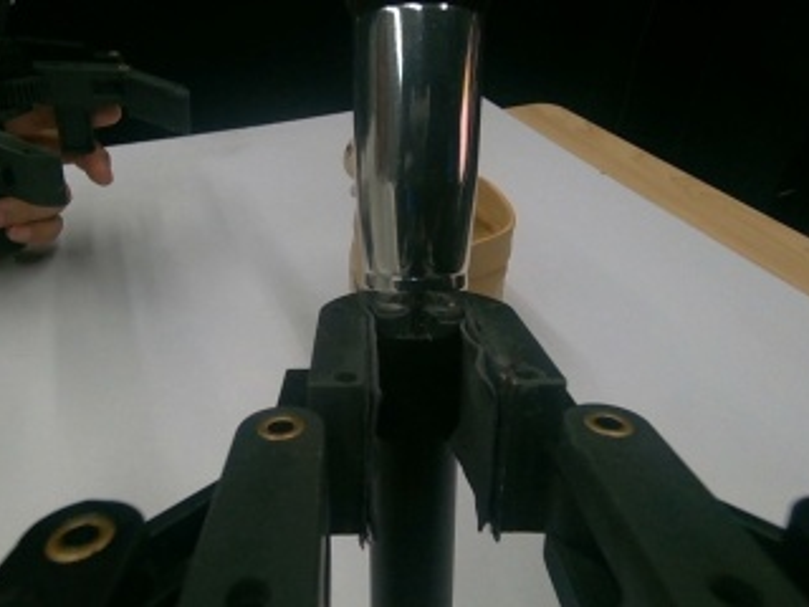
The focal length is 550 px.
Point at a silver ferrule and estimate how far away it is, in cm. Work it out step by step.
Pixel: (415, 39)
Edge pixels: (357, 147), (476, 147)
Apparent size = 476 - 357 = 119 px
Real size ≈ 1.8 cm
Depth = focal length · real size / apparent size = 550 · 1.8 / 119 = 8.3 cm
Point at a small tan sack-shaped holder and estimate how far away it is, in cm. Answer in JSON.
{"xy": [494, 211], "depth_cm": 26.0}
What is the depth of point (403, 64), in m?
0.078
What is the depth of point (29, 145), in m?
0.216
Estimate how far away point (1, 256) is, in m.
0.346
